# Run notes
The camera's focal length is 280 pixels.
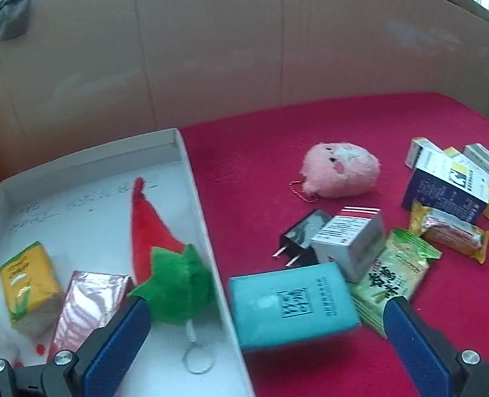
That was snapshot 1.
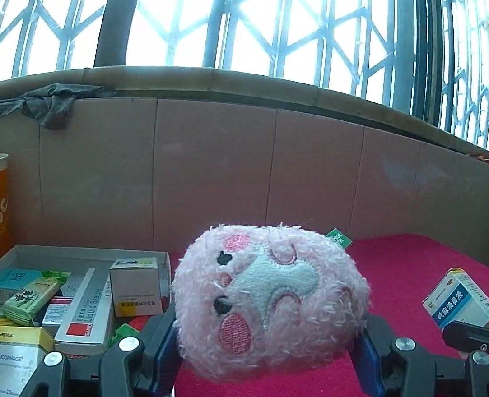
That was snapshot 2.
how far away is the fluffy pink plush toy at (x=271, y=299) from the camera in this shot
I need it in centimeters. From the lens, the fluffy pink plush toy at (x=271, y=299) is about 7.7 cm away.
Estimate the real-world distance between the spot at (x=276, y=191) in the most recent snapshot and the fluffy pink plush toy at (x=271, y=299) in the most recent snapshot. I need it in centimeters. The distance separating the spot at (x=276, y=191) in the most recent snapshot and the fluffy pink plush toy at (x=271, y=299) in the most recent snapshot is roughly 41.4 cm.
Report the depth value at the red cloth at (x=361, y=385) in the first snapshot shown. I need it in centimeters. By my estimate, the red cloth at (x=361, y=385) in the first snapshot shown is 13.3 cm from the camera.
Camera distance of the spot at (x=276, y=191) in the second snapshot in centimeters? Seen from the camera, the spot at (x=276, y=191) in the second snapshot lies at a depth of 48.6 cm.
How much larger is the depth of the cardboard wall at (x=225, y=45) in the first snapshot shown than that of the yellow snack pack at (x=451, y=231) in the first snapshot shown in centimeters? Relative to the camera, the cardboard wall at (x=225, y=45) in the first snapshot shown is deeper than the yellow snack pack at (x=451, y=231) in the first snapshot shown by 14.8 cm.
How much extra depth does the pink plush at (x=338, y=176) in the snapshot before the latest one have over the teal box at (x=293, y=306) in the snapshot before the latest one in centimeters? The depth of the pink plush at (x=338, y=176) in the snapshot before the latest one exceeds that of the teal box at (x=293, y=306) in the snapshot before the latest one by 8.1 cm.
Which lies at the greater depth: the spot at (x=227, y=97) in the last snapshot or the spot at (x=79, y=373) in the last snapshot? Of the spot at (x=227, y=97) in the last snapshot and the spot at (x=79, y=373) in the last snapshot, the camera is farther from the spot at (x=227, y=97) in the last snapshot.
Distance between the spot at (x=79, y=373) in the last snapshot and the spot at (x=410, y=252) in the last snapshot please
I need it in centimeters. The spot at (x=79, y=373) in the last snapshot and the spot at (x=410, y=252) in the last snapshot are 60.4 cm apart.
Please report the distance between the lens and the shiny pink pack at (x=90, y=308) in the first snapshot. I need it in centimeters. The range from the camera to the shiny pink pack at (x=90, y=308) in the first snapshot is 15.4 cm.
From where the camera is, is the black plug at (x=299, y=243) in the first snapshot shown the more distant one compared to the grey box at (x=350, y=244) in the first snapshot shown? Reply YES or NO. YES.
